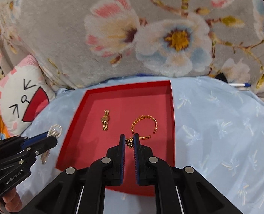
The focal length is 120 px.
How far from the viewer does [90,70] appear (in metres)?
0.407

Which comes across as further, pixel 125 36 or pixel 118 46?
pixel 118 46

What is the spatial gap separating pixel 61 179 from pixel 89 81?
18.02 inches

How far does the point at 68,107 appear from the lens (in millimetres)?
392

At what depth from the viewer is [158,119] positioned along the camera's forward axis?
25.9 centimetres

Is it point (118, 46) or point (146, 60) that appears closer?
point (118, 46)

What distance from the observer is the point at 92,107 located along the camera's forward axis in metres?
0.344

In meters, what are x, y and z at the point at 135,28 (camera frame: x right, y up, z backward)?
(0.010, 0.199, -0.242)

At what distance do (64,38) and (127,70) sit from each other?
0.247m

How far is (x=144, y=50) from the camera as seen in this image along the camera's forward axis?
0.298 metres

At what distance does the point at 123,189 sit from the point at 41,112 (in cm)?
48.9

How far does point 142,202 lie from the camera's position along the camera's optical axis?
0.157 m

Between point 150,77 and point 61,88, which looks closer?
point 150,77

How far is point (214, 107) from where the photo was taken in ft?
0.762

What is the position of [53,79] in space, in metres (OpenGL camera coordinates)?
(-0.401, 0.146, -0.484)

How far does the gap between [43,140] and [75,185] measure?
10.7cm

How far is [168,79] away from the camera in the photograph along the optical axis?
1.132 ft

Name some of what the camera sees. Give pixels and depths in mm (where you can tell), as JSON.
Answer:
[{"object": "gold chain", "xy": [129, 142]}, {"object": "pen", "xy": [239, 85]}, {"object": "cloth", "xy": [222, 133], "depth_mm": 195}, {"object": "cat-face cushion", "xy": [22, 100]}, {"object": "red tray", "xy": [73, 129], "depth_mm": 266}, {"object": "gold watch", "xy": [105, 122], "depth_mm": 285}]
